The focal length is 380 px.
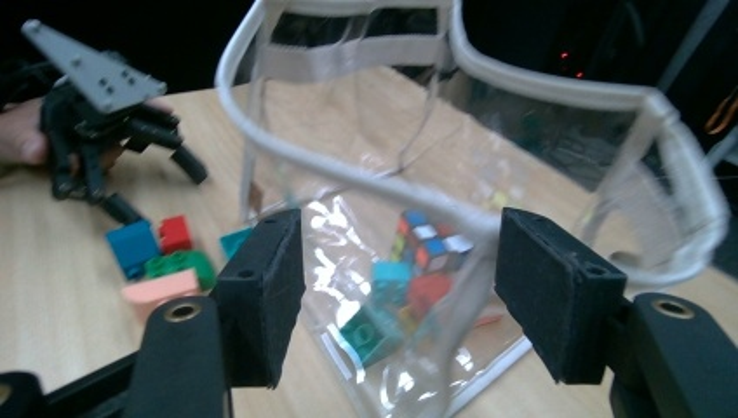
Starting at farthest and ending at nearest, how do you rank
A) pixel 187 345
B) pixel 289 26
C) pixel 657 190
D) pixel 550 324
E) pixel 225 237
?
pixel 225 237 → pixel 289 26 → pixel 657 190 → pixel 550 324 → pixel 187 345

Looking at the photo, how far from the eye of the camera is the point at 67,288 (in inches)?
11.63

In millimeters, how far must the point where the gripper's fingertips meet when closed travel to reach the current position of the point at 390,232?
276

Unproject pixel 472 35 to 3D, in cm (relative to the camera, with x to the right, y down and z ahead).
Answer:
(43.2, -71.9, 156.4)

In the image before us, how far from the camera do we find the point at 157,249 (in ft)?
1.02

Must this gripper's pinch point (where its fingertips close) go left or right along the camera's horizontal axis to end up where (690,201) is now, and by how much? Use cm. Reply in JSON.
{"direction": "right", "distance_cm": 12.3}

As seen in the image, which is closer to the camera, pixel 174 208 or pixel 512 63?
pixel 174 208

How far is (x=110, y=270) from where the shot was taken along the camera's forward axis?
0.31m

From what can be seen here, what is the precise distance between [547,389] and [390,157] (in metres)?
0.30

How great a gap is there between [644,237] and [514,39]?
5.077 ft

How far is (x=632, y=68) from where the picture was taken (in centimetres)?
183.4

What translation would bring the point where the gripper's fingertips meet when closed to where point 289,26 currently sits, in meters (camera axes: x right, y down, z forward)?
(-0.060, -0.124, 0.131)

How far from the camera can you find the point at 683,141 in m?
0.17

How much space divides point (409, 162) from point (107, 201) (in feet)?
1.06

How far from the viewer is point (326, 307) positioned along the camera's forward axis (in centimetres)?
31.1

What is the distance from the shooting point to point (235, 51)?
0.18 metres

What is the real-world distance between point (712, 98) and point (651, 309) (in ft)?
6.95

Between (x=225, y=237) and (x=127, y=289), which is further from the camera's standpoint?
(x=225, y=237)

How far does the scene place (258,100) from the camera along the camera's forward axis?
0.918 feet

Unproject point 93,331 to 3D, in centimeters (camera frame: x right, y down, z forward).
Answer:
(-19.9, 8.9, 27.2)

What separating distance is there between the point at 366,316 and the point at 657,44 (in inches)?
84.01

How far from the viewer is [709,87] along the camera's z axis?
155.9 cm

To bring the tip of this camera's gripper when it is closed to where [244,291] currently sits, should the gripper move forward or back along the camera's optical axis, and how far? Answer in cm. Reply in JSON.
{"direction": "back", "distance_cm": 4.8}

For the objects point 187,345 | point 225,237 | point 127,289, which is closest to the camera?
point 187,345

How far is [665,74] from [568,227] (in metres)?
1.89

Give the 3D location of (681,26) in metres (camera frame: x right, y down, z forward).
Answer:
(1.369, -0.796, 1.647)

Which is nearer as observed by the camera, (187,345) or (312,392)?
(187,345)
